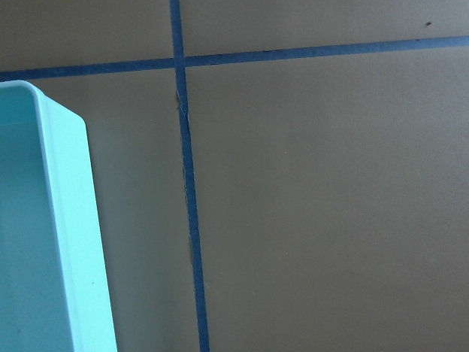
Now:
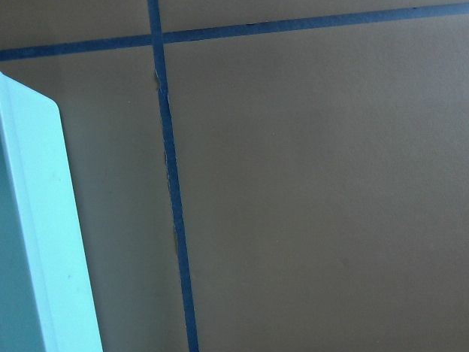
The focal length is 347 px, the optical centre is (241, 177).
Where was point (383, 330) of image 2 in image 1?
[386, 341]
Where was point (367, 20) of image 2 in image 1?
[373, 50]
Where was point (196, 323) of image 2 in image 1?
[208, 331]
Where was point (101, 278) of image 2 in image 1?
[119, 285]
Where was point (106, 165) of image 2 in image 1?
[127, 178]
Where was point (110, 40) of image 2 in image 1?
[135, 63]
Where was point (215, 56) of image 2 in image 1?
[232, 79]
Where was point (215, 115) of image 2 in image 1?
[231, 134]
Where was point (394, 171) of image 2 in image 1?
[397, 189]
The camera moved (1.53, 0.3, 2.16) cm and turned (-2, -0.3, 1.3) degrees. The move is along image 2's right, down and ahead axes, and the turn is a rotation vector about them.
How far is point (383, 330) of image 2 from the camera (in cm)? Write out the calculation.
Match in image 1: (386, 341)
Lens distortion: small
With the camera's turn undone = (386, 341) rotated by (2, 0.3, -1.3) degrees = (389, 323)
Disparity in y = 323 - 330 = -7 px, too small to triangulate
Depth ~ 35.1 cm
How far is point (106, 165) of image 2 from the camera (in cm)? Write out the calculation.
Match in image 1: (127, 178)
Lens distortion: small
With the camera's turn undone = (127, 178) rotated by (2, 0.3, -1.3) degrees = (129, 168)
Disparity in x = 129 - 106 = 23 px
Pixels from centre = 129 - 241 = -112 px
Depth = (focal length * move right - pixels from centre * move ahead) / disparity = (347 * 1.53 - (-112) * 2.16) / 23 = (530.91 - (-241.92)) / 23 = 772.83 / 23 = 33.6 cm
